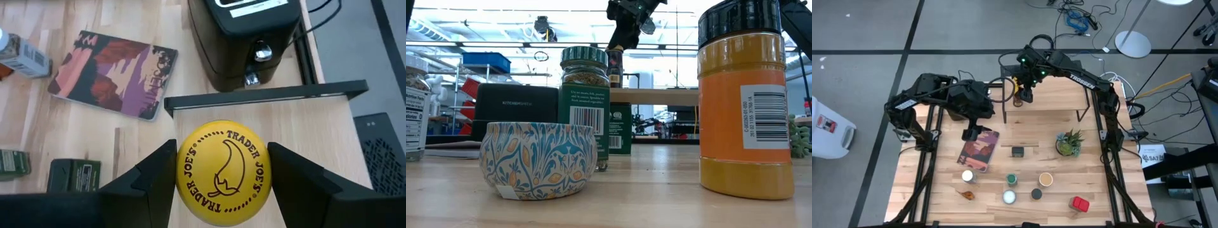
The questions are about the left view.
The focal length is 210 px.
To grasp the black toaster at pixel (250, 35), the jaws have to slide right.
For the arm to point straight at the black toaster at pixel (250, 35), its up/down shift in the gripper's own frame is 60 millimetres up.
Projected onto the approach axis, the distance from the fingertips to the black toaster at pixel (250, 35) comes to 174 millimetres.
